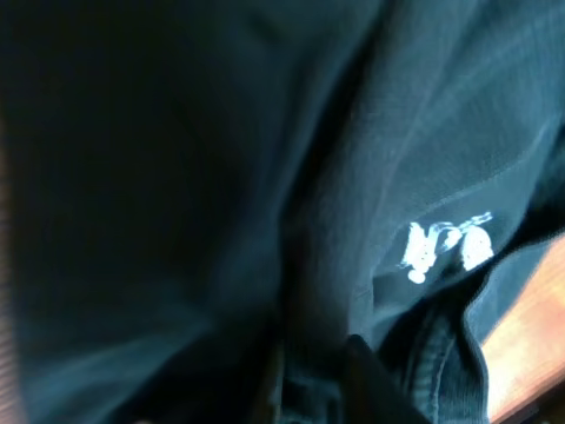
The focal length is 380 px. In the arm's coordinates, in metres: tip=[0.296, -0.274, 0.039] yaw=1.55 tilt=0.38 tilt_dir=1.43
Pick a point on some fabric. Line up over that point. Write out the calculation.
Fabric: pixel (244, 136)
Where the gripper would land: (267, 260)
Gap right in the picture ≈ -0.004 m
Gap up in the picture ≈ 0.042 m
Picture right, in the arm's axes = (cos(yaw), sin(yaw)) = (cos(1.55), sin(1.55)) = (0.021, 1.000)
Picture up, in the arm's axes = (-sin(yaw), cos(yaw)) = (-1.000, 0.021)
Move = gap right × picture right + gap up × picture up = -0.004 × (0.021, 1.000) + 0.042 × (-1.000, 0.021) = (-0.042, -0.003) m
Target = tip + move = (0.296, -0.274) + (-0.042, -0.003) = (0.254, -0.277) m
Length of the move = √((-0.042)² + (-0.003)²) = 0.042 m
Lined up already (within 0.02 m)? 0.042 ≥ 0.02, so no
